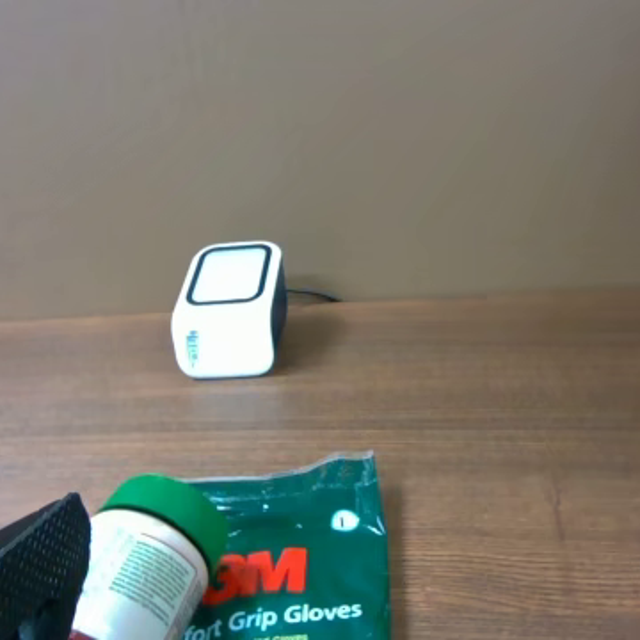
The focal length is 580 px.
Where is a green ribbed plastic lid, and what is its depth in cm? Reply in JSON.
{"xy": [153, 495], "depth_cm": 28.1}
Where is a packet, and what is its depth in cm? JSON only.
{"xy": [299, 584], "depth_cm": 29.1}
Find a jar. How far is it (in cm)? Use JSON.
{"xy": [157, 544], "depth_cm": 26.5}
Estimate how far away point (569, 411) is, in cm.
42.6
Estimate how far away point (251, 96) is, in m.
0.555
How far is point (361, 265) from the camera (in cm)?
62.5
